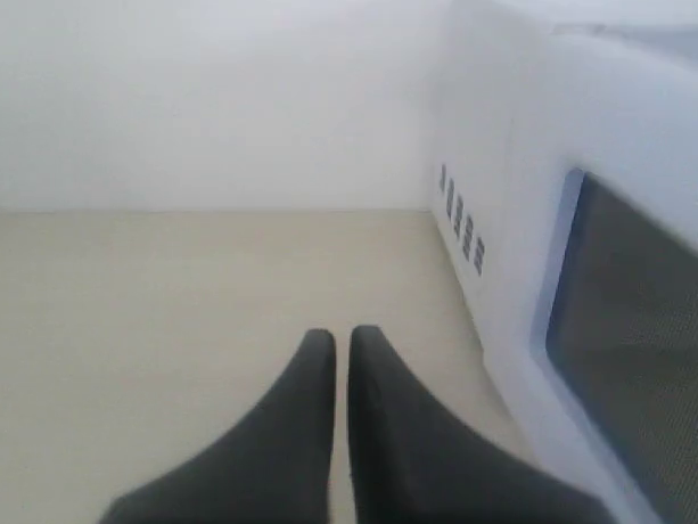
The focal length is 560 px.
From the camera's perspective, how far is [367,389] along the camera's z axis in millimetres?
90

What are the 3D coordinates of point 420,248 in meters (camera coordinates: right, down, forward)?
(0.080, -0.015, 0.622)

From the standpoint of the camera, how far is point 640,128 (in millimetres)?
245

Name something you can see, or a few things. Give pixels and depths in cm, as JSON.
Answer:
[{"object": "door", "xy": [620, 321], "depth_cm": 30.3}, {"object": "white wall", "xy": [211, 93], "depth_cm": 59.5}]

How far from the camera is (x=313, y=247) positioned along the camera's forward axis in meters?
0.620

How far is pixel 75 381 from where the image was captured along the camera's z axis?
442 millimetres

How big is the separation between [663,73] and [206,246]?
0.484m

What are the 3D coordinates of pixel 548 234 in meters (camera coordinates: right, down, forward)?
(0.122, -0.017, 0.346)

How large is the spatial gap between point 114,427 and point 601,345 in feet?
1.073

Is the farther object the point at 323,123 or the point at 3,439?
the point at 323,123

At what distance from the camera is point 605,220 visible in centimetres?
30.1

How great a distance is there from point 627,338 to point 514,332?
0.373 ft

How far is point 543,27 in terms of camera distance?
1.080 feet

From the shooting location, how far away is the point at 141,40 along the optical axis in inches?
22.08

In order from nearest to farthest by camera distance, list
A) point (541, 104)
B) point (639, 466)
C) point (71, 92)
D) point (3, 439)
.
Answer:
point (639, 466) < point (541, 104) < point (3, 439) < point (71, 92)

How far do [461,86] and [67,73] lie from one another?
40.1 cm

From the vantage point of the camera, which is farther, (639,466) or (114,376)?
(114,376)

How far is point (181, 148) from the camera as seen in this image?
2.060 feet
